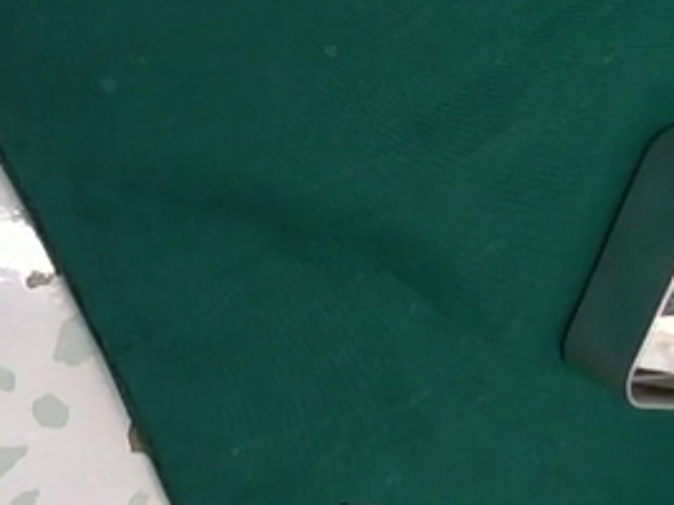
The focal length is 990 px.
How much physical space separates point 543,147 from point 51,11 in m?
0.156

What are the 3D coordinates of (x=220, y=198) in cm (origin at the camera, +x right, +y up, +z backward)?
(-3.0, 1.4, -25.4)

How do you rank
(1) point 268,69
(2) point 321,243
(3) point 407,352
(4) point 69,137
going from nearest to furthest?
(4) point 69,137, (1) point 268,69, (2) point 321,243, (3) point 407,352

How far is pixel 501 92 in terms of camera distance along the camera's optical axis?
292 mm

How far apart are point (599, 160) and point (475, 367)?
74 mm

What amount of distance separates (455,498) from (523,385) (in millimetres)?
46

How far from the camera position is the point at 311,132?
0.861ft

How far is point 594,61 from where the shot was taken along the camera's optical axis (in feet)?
1.008

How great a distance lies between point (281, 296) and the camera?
0.905 ft

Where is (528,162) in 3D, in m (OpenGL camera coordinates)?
(0.055, 0.026, -0.308)

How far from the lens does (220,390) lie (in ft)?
0.908

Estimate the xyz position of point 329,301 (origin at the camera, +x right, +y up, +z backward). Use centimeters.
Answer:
(-0.3, -1.4, -28.6)

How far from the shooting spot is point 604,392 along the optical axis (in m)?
0.371

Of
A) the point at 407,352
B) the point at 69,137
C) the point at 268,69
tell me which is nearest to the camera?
the point at 69,137

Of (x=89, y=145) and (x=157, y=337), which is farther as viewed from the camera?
(x=157, y=337)

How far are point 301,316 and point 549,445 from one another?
0.129m

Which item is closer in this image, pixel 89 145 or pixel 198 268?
pixel 89 145

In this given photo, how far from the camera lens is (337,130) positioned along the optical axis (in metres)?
0.266

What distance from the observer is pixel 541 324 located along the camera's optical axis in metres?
0.338

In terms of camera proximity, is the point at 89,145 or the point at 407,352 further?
the point at 407,352

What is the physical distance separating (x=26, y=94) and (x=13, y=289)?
4.8 cm

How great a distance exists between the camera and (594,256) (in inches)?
13.35

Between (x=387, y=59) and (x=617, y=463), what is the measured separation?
20.4 centimetres
